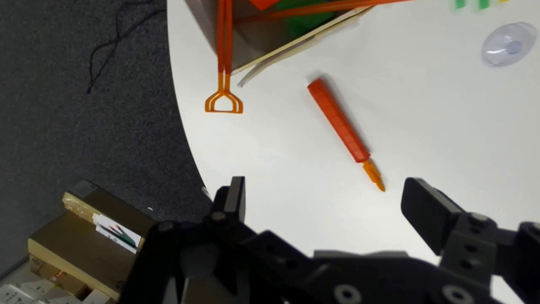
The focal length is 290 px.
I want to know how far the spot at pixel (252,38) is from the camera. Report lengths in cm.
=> about 39.4cm
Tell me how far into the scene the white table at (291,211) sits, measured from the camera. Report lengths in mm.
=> about 506mm
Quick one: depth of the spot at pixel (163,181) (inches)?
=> about 63.8in
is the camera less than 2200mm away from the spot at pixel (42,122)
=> yes
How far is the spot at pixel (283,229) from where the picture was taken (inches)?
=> about 20.9in
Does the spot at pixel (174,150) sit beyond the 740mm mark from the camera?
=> yes
